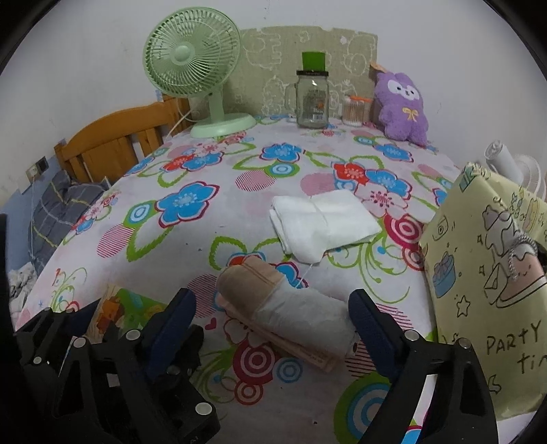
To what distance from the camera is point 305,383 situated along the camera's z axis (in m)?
0.102

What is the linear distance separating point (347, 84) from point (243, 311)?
1.974 feet

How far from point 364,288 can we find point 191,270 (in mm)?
142

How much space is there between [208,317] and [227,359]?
0.035 m

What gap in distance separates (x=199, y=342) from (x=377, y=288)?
13.5cm

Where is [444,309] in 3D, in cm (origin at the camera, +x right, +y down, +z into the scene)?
(11.9, 5.2, 10.1)

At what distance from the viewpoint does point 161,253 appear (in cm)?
18.6

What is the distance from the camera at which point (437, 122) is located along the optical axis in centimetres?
43.1

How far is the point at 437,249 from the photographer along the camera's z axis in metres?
0.125

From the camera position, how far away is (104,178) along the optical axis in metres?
0.721

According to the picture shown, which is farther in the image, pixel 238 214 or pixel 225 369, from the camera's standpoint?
pixel 238 214

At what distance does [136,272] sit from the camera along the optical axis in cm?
17.0

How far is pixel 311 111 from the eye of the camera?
0.395m

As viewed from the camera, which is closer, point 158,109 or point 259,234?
point 259,234

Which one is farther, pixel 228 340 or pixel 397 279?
pixel 397 279

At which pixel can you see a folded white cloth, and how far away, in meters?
[321,219], 0.164 meters

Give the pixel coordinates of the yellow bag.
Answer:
(485, 273)

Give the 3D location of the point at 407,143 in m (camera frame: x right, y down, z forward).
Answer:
(0.314, -0.210, 0.381)

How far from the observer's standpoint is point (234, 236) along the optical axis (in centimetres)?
19.6
